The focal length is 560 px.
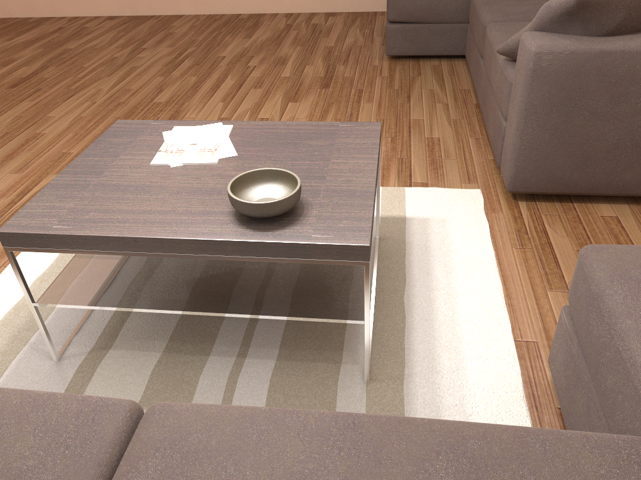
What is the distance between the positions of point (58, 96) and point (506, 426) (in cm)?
429

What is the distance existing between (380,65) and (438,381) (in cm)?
337

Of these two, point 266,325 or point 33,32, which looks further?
point 33,32

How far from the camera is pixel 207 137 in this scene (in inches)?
84.1

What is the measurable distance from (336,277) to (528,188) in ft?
4.20

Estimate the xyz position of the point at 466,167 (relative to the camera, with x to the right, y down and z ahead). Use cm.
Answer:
(80, -40, 305)

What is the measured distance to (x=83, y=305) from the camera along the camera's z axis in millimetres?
1804

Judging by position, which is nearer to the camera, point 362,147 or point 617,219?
point 362,147

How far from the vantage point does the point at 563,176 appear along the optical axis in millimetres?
2592

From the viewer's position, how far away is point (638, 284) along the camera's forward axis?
53.1 inches

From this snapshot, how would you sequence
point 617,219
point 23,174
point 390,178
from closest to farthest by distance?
point 617,219
point 390,178
point 23,174

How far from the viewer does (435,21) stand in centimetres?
443

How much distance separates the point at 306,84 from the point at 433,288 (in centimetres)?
256

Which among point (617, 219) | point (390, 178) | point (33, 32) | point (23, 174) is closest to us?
point (617, 219)

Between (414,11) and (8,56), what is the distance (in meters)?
3.83

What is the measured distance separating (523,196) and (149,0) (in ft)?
17.6

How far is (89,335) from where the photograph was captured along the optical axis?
2072 millimetres

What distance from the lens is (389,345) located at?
1.96 metres

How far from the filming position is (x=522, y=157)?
8.42 ft

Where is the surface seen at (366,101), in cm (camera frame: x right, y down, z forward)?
(32, -98, 393)

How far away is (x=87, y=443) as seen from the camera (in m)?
1.04

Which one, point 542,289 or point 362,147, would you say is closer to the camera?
point 362,147

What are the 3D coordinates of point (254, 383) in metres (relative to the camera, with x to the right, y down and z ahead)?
(-0.22, 0.48, 1.84)
